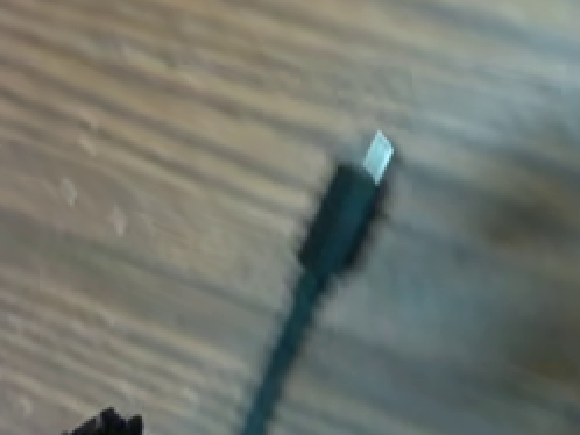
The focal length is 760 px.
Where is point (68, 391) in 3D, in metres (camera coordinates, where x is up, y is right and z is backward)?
(-0.035, -0.044, -0.164)

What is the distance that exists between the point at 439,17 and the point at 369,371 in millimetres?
68

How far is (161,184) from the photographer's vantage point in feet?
0.52

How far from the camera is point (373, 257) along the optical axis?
14.4 cm

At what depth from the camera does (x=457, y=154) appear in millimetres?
139

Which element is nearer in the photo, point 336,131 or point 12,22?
point 336,131

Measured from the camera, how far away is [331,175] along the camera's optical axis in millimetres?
146

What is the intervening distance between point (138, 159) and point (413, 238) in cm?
5.9

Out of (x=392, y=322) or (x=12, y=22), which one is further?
(x=12, y=22)

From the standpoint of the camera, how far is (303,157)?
14.8cm

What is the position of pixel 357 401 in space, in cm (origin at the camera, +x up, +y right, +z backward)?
(-3.5, 1.3, -14.5)

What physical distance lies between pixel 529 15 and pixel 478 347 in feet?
0.20

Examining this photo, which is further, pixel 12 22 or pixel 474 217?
pixel 12 22

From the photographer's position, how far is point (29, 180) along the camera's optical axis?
0.17m

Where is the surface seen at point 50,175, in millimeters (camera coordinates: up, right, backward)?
(9, -49, -166)

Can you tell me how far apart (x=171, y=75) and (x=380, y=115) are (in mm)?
44

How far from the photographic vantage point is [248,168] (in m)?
0.15

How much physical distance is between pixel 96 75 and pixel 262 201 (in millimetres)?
45

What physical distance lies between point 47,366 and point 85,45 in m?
0.07

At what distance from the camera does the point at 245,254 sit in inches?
5.98

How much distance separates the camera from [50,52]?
166 millimetres
